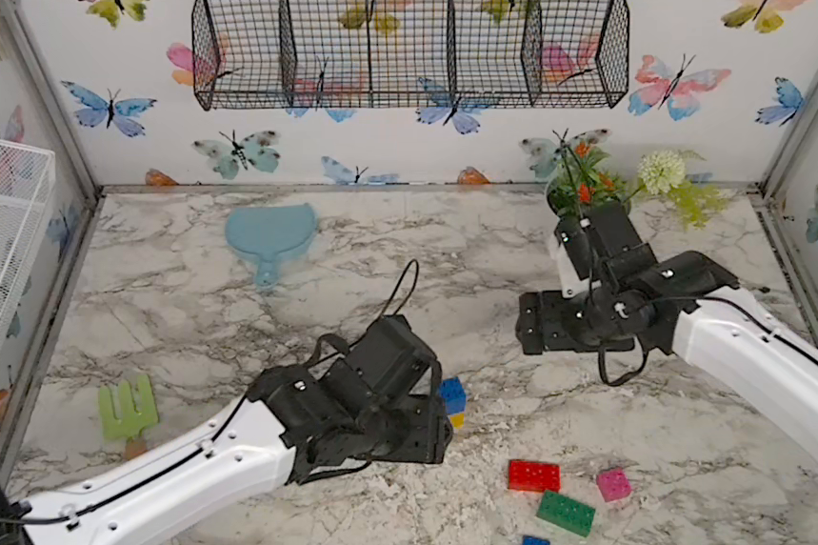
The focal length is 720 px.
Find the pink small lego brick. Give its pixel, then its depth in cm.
(614, 484), 88.6 cm
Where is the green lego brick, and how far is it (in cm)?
(573, 516), 86.4 cm
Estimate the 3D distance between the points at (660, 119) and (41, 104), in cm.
97.3
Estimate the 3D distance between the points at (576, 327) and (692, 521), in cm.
34.0
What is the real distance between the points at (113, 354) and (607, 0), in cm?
84.2
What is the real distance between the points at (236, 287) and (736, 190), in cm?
85.9
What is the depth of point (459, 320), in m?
1.041
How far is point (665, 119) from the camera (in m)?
1.167
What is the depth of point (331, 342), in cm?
62.6
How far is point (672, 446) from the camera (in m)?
0.941
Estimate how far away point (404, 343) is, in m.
0.599
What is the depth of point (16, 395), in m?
1.042
